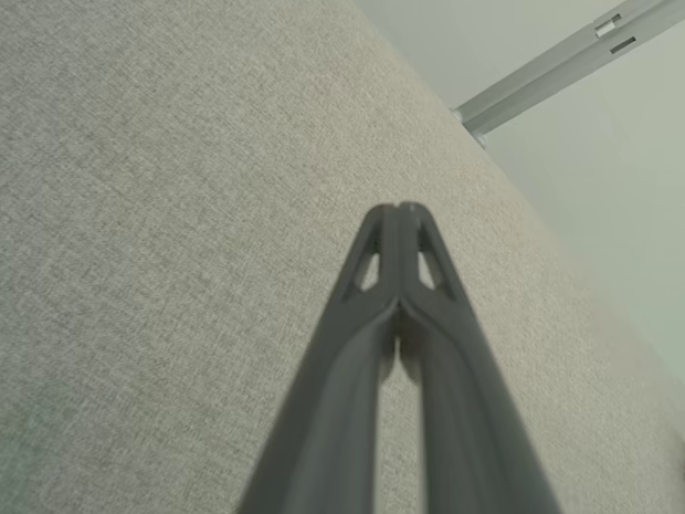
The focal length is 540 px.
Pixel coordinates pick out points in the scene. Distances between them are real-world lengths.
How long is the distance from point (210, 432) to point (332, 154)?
5.61 inches

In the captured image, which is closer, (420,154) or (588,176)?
(420,154)

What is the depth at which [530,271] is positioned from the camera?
0.40 m

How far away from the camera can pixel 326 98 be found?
0.928 ft

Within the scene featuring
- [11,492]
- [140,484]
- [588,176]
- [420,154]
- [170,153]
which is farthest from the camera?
[588,176]

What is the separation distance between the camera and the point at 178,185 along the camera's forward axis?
0.20 meters

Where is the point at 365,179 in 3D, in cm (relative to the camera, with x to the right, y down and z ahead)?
(1.2, -4.1, 28.0)

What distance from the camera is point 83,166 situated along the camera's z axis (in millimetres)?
173

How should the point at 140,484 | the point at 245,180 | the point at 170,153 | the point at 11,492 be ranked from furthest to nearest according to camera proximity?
the point at 245,180, the point at 170,153, the point at 140,484, the point at 11,492

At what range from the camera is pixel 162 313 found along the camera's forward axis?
178mm

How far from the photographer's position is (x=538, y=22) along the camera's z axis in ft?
2.14

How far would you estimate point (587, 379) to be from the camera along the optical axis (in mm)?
401

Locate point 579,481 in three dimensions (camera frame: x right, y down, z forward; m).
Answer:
(0.144, 0.136, 0.332)

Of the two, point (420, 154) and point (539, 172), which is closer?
point (420, 154)

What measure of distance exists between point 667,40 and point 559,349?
51.3 cm

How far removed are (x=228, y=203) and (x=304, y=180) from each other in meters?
0.05

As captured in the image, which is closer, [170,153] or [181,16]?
[170,153]

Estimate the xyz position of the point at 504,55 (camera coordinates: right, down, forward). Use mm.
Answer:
(221, -274, 695)

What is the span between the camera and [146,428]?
16.5 centimetres

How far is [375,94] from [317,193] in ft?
0.36

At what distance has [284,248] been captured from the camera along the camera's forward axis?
222 millimetres

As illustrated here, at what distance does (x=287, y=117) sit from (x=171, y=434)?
0.15 meters

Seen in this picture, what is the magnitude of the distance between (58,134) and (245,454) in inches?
4.66
